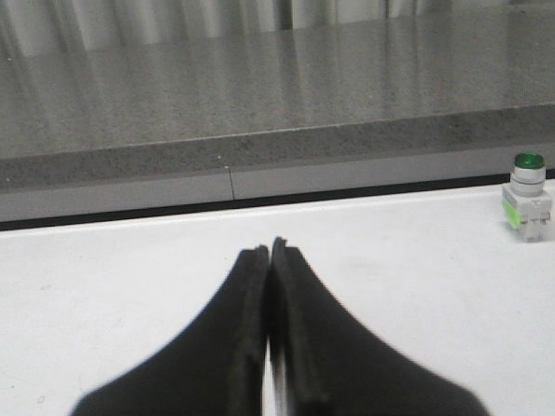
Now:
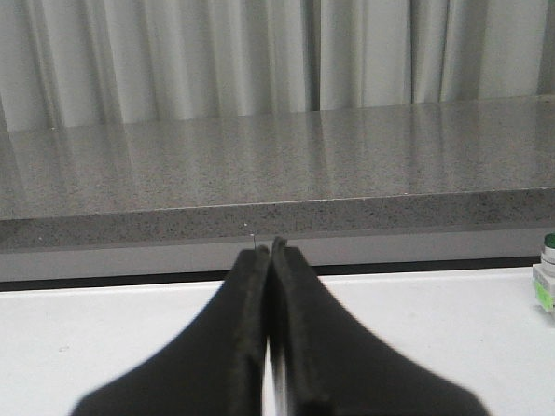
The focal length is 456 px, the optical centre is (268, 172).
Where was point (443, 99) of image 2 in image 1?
[418, 12]
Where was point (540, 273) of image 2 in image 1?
[509, 193]
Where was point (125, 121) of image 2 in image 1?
[87, 48]
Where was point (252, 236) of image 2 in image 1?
[226, 168]
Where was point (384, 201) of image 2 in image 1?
[358, 127]
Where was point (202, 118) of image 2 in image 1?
[169, 42]
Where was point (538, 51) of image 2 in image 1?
out of view
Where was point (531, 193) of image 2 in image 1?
[503, 112]
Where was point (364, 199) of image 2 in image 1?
[338, 126]
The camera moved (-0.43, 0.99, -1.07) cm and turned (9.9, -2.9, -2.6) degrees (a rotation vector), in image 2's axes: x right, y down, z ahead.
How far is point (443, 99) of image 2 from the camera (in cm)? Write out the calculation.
In image 1: (418, 12)
Lens distortion: small
Corrected for the turn = (418, 12) rotated by (-9.9, 2.9, 2.6) degrees = (442, 101)
Parallax in y = 101 - 99 = 2 px, too small to triangulate
Depth by eye ≈ 114.8 cm
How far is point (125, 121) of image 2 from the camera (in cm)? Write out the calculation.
In image 1: (87, 48)
Lens distortion: small
Corrected for the turn = (87, 48) rotated by (-9.9, 2.9, 2.6) degrees = (122, 124)
Parallax in x = 122 - 125 = -3 px, too small to triangulate
Depth by eye ≈ 116.7 cm
